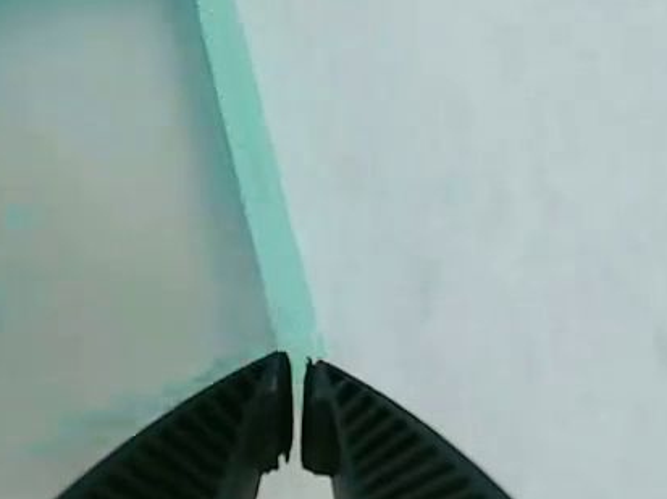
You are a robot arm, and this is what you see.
- Pixel x=495, y=472 — depth (inches)?
- Around 7.5 inches.
- Find the distance between pixel x=396, y=294 and the camera. (in inches)
- Around 7.7 inches.
- If you measured straight from pixel x=554, y=433 to pixel x=596, y=341 with a ruler, what would you get (inches)?
- Around 1.1 inches.
- From where this photo was taken, how far away is pixel x=554, y=433 (inches)?
- Around 7.6 inches.
- Depth to pixel x=557, y=129, please. (in inches)
- Around 7.8 inches.
- please estimate depth for pixel x=511, y=318
(in inches)
- Around 7.7 inches.
